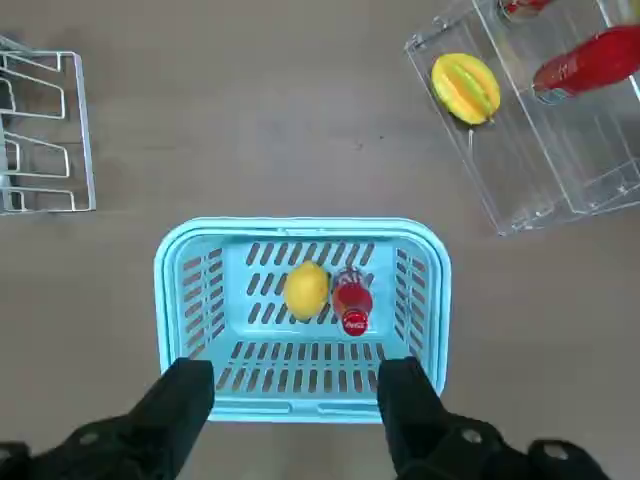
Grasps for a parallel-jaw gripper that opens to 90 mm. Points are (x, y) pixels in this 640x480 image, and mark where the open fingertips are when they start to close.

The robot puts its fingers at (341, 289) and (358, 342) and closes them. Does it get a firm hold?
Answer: Yes

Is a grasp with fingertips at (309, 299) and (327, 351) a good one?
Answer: No

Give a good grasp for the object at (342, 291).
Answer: [[328, 316], [378, 309]]

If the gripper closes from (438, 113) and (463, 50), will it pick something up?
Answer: Yes

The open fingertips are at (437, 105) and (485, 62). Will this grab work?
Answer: Yes

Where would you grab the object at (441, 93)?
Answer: [[442, 116], [484, 60]]

